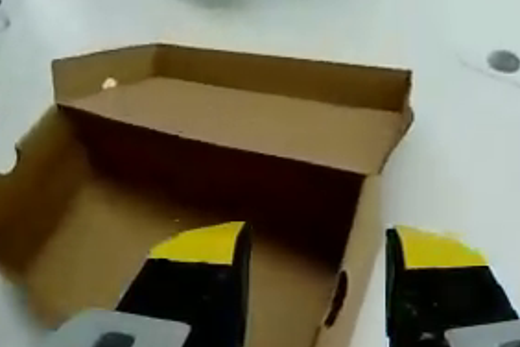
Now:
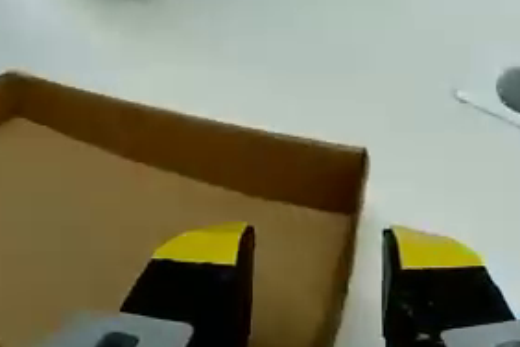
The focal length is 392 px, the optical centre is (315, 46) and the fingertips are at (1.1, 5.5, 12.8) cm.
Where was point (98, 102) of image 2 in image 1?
[226, 56]
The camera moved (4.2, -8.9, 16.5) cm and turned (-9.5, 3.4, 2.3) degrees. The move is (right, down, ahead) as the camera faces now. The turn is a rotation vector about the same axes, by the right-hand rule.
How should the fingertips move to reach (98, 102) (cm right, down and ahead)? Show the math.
In image 1: (226, 56)
Lens distortion: too large to triangulate
Depth ≈ 22.5 cm
Right of the camera ≈ -14.1 cm
Down from the camera ≈ 3.7 cm
Offset = (right, down, depth) - fingertips = (-14.1, 3.7, 22.5) - (1.1, 5.5, 12.8) = (-15.2, -1.8, 9.7) cm
Between the fingers? no
